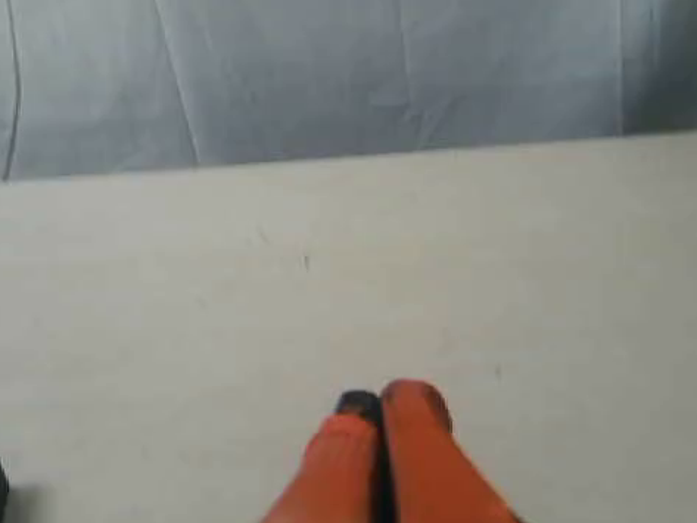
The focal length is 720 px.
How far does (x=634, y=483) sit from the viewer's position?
340 millimetres

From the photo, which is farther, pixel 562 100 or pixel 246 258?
pixel 562 100

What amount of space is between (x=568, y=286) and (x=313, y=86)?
1.363 ft

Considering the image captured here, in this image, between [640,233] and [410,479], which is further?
[640,233]

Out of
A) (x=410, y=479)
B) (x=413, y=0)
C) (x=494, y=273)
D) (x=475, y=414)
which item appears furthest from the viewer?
(x=413, y=0)

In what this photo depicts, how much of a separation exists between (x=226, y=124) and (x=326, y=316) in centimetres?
41.5

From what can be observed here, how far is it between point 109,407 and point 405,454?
1.213 feet

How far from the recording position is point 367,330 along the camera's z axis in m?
0.462

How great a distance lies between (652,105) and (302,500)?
762 mm

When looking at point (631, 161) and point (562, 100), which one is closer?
point (631, 161)

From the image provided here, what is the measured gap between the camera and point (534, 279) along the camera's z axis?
49.0 centimetres

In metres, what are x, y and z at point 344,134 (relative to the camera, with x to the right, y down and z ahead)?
(-0.005, -0.143, 0.814)

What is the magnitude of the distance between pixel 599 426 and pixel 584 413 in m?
0.011

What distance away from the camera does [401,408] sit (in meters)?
0.106

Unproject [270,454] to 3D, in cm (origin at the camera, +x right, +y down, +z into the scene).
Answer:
(-4.0, 10.0, 38.1)

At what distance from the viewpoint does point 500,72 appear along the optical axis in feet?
2.461

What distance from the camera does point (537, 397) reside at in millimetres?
394

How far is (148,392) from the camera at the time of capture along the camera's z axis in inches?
17.11

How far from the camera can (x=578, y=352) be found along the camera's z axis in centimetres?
42.2

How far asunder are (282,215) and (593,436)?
0.328 meters

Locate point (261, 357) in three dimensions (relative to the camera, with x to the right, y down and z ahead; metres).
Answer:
(-0.053, 0.059, 0.451)

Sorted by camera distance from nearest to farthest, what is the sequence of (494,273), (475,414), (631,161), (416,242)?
1. (475,414)
2. (494,273)
3. (416,242)
4. (631,161)

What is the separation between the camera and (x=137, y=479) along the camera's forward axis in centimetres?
37.7
